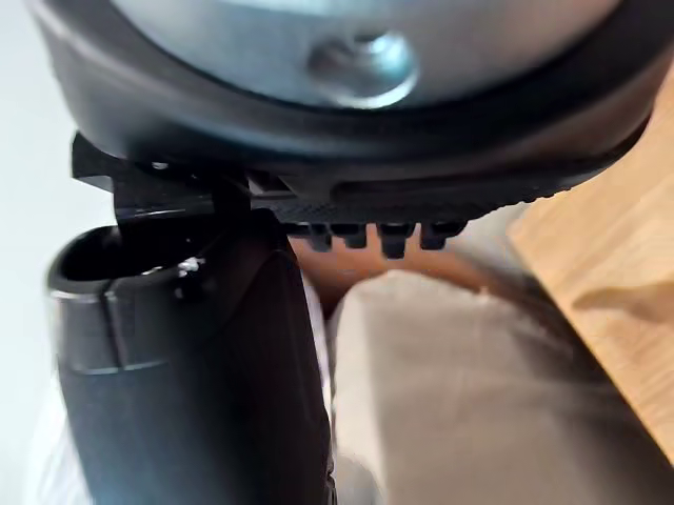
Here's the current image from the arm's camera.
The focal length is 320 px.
**Need to know the nearer one: the point at (453, 32) or the point at (286, 278). Reply in plain English.**
The point at (453, 32).

**Work out how far the point at (231, 468) is from the point at (380, 193). Reply in plain English.**
Straight line: 2.3 in.

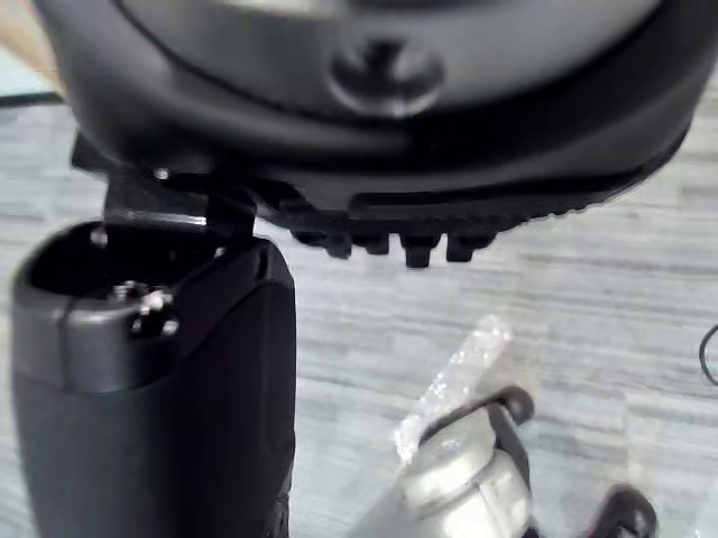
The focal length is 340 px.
**Need to know the nearer one: the point at (591, 371) or the point at (245, 258). Reply in plain English.**
The point at (245, 258).

**Work out how far the point at (488, 305) is from the point at (99, 410). Reply in plain English.**
Straight line: 23.7 in.

